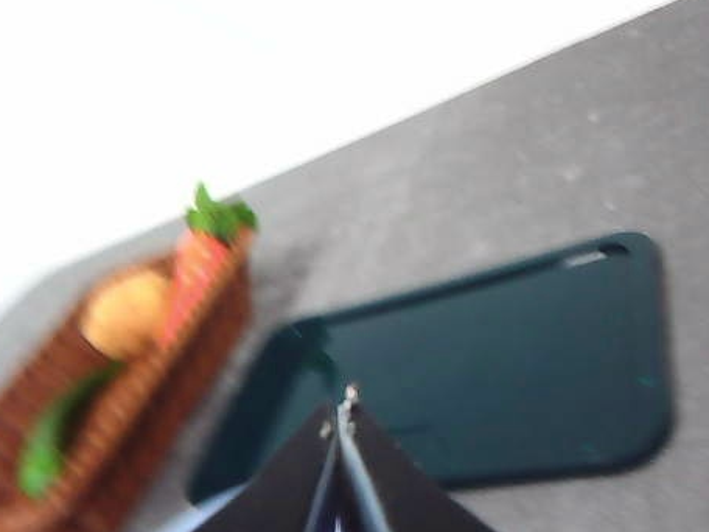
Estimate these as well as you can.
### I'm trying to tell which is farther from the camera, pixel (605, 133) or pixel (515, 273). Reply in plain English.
Of pixel (605, 133) and pixel (515, 273), the more remote from the camera is pixel (605, 133).

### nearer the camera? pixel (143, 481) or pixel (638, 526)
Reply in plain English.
Looking at pixel (143, 481) and pixel (638, 526), what sits nearer the lens is pixel (638, 526).

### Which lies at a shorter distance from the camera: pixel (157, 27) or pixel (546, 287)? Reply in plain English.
Checking pixel (157, 27) against pixel (546, 287), the one with less depth is pixel (546, 287).

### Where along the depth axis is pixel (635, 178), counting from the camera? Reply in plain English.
The camera's distance to pixel (635, 178) comes out to 449 mm.

